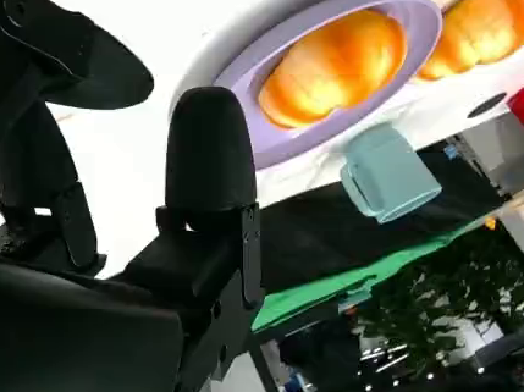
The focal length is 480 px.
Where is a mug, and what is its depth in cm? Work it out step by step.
Position in the image: (391, 174)
Endpoints: (350, 200), (415, 151)
Apparent span = √((415 − 350)² + (200 − 151)²) = 81 px
Real span ≈ 9.0 cm
Depth = focal length × real span / apparent span = 480 × 9.0 / 81 = 53.3 cm
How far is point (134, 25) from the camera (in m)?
0.231
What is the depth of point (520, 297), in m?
3.500
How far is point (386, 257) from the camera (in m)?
1.029
